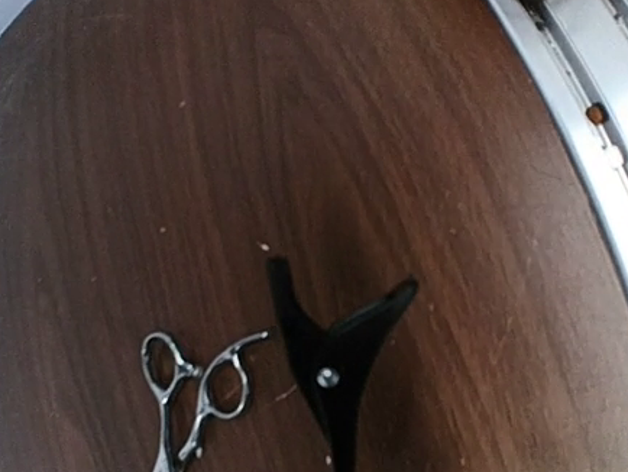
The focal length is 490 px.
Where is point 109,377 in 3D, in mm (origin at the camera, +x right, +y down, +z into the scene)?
(-106, 70, 228)

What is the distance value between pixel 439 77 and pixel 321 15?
0.211ft

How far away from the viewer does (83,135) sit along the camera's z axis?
265 millimetres

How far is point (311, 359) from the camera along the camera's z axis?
0.281 feet

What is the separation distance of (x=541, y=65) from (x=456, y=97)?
0.114 ft

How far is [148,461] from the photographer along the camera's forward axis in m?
0.210

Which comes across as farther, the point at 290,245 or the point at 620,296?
the point at 290,245

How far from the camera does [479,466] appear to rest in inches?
5.80

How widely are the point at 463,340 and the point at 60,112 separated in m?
0.275

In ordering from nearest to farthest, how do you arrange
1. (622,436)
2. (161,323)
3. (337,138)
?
(622,436), (337,138), (161,323)

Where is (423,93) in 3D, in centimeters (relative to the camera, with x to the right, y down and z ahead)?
(4.1, -5.5, 17.7)

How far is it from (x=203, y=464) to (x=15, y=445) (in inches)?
6.80

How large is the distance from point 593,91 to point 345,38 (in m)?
0.102

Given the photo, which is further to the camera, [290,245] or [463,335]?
[290,245]

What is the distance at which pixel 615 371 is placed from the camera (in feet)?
0.435

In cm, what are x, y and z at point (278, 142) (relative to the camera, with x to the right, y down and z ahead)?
(-1.5, -3.9, 20.2)

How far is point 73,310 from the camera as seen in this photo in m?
0.247

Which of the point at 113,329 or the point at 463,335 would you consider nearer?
the point at 463,335

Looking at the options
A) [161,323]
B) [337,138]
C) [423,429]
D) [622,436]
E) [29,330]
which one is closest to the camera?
[622,436]

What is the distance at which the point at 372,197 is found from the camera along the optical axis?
18.0cm

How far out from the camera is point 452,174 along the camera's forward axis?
6.60 inches

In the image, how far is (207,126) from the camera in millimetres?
221

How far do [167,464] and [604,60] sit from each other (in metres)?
0.244
